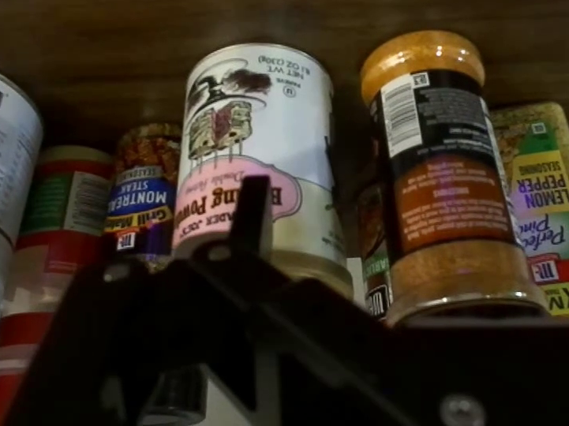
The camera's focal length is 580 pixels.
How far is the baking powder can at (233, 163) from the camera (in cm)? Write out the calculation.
Physical size ≈ 6.0 cm
Edges: (180, 159), (331, 172)
Size in the image = √((331 − 180)² + (172 − 159)²) = 152 px
Distance from the camera = focal length × physical size ÷ size in the image = 580 × 6.0 ÷ 152 = 22.9 cm
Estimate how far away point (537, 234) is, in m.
0.24
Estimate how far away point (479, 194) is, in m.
0.20
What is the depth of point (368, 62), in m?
0.25
